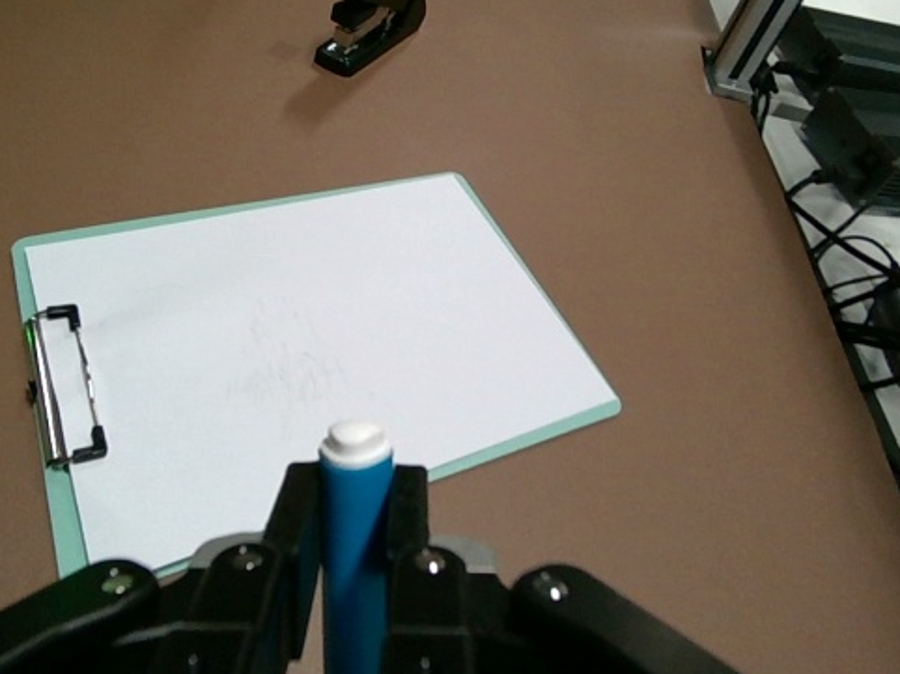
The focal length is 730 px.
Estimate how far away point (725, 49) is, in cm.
75.6
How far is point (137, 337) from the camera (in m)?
0.40
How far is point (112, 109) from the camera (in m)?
0.53
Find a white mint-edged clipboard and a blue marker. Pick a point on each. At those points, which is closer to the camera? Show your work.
White mint-edged clipboard: at (251, 325), depth ≈ 41.8 cm
Blue marker: at (355, 450), depth ≈ 14.6 cm
Depths: 14.6 < 41.8
Answer: blue marker
